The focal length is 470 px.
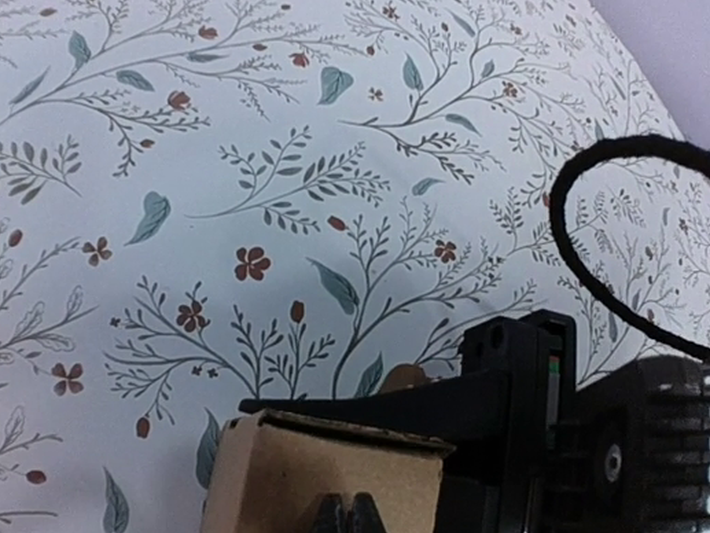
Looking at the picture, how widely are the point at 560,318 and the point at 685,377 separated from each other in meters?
0.088

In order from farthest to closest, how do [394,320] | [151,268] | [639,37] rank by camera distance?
1. [639,37]
2. [394,320]
3. [151,268]

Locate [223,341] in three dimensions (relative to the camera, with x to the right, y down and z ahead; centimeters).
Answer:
(-5.5, 3.1, 18.8)

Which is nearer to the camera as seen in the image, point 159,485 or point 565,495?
point 565,495

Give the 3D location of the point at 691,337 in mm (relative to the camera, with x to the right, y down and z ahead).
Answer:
(296, 61, 336)

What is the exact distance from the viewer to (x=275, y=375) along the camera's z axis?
0.630 feet

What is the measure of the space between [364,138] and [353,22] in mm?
97

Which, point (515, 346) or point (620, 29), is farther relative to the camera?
point (620, 29)

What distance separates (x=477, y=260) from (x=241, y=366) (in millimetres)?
142

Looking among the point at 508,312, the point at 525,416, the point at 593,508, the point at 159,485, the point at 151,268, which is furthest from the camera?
the point at 508,312

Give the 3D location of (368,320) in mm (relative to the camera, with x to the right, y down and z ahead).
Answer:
(6, 25, 218)

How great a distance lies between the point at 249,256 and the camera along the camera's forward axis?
0.204m

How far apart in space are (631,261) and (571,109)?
0.453 ft

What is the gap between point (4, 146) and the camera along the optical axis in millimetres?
171

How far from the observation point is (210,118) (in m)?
0.219

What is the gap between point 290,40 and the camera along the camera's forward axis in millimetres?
256

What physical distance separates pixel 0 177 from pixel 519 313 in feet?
0.912

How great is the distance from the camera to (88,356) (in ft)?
0.536

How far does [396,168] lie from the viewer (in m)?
0.254

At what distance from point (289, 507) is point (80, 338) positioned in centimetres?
12.2

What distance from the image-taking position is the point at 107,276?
0.176 metres

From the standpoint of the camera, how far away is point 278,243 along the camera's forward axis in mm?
212

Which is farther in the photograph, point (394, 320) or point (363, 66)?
point (363, 66)
